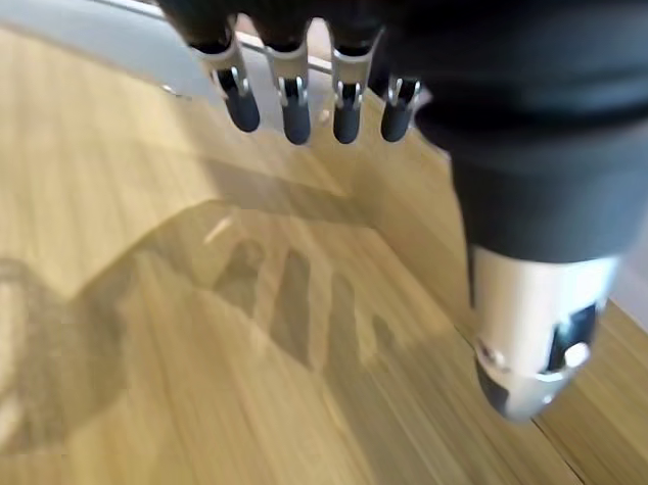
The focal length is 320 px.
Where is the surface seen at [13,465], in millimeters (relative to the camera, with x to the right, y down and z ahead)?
(-101, 73, 99)

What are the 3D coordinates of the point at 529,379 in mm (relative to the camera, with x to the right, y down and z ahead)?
(46, 31, 69)

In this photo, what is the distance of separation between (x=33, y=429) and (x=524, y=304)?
0.516 ft

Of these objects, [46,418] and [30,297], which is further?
[30,297]

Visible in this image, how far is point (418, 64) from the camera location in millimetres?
53

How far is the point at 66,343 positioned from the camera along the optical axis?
0.131 m

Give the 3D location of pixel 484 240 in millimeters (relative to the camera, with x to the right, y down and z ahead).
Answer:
(31, 0, 61)

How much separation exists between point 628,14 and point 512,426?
0.629 feet

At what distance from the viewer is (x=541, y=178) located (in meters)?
0.049

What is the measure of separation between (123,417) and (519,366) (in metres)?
0.135

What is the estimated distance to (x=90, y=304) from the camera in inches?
5.75

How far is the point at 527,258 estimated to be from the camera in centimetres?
5.7

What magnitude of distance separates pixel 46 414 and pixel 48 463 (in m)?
0.017

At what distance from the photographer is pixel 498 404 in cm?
7.9

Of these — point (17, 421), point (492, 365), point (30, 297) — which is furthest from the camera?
point (30, 297)

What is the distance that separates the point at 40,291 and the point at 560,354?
0.194 meters

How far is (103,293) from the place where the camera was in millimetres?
152

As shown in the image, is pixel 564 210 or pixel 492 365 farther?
pixel 492 365

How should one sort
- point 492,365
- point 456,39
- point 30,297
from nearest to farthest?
1. point 456,39
2. point 492,365
3. point 30,297

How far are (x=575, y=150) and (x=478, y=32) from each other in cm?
2.1

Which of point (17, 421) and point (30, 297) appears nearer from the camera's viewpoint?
point (17, 421)

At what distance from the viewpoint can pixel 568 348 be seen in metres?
0.065

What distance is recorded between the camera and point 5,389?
11.3 cm
